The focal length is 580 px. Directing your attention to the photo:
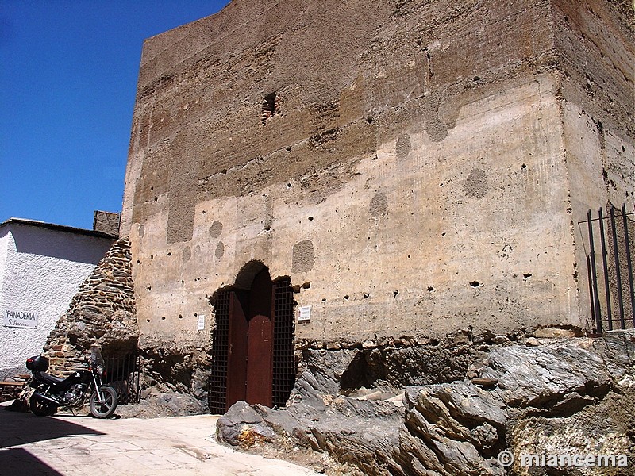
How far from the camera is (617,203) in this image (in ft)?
21.9

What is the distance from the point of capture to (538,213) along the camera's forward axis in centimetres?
593

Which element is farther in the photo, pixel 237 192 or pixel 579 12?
pixel 237 192

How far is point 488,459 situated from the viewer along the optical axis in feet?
14.4

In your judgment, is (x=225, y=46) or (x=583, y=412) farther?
(x=225, y=46)

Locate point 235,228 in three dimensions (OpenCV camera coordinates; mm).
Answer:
(-1340, -162, 9383)

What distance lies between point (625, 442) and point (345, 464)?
2.39 metres

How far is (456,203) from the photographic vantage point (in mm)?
6629

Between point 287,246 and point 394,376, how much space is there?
2587 mm

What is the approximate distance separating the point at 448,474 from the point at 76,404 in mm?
5925

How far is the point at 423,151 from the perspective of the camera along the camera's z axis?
711 cm

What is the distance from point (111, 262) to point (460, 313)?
7.46m

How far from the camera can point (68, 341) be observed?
10266 millimetres

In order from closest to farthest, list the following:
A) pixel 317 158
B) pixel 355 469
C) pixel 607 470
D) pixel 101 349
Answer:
1. pixel 607 470
2. pixel 355 469
3. pixel 317 158
4. pixel 101 349

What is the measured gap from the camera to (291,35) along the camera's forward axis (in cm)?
945

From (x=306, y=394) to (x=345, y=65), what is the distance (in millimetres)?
4699

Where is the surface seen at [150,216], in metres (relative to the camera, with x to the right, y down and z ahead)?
(-3.30, -0.43, 11.34)

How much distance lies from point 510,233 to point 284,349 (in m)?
3.85

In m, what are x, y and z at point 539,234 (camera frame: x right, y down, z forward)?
(2.27, -0.04, 5.88)

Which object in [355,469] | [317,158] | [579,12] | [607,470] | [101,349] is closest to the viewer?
[607,470]

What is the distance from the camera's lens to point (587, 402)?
4.57 m

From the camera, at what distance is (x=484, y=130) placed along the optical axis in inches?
259
